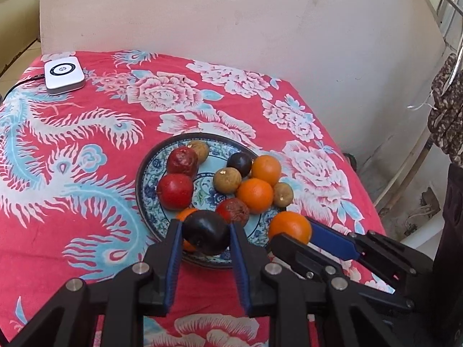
Let me know whether the dark fruit at column 205, row 229 exceeds 4.4 centimetres in width.
(1) Yes
(2) No
(2) No
The dark fruit at column 205, row 229 and the smooth round orange at column 291, row 223: distance?
(1) 7.1 centimetres
(2) 5.0 centimetres
(1) 7.1 centimetres
